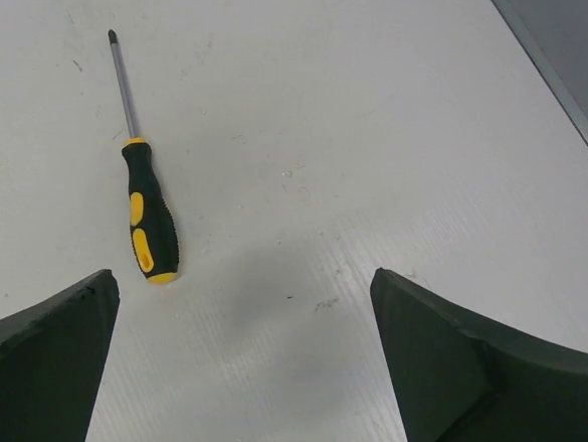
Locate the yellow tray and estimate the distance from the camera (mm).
I don't see any yellow tray in this image.

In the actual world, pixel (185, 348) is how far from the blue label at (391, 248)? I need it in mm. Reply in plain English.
I can't spot any blue label.

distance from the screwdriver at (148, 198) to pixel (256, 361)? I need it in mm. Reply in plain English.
The vector from the screwdriver at (148, 198) to pixel (256, 361) has a length of 132 millimeters.

